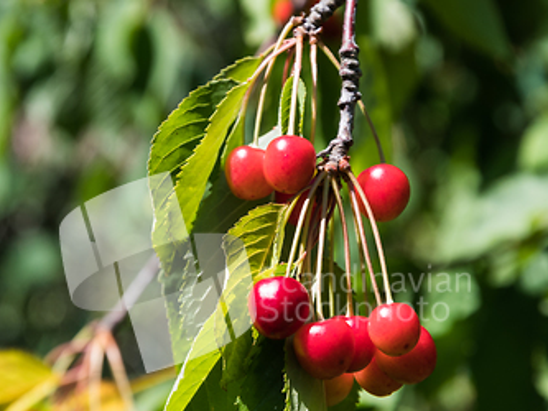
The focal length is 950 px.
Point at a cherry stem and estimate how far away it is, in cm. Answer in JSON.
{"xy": [344, 249], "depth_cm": 33.8}
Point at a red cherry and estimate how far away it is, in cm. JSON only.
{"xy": [410, 362], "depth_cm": 32.0}
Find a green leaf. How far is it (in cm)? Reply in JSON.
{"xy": [203, 382], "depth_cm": 32.1}
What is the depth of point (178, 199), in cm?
33.8
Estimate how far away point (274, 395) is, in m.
0.32
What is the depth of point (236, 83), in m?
0.36
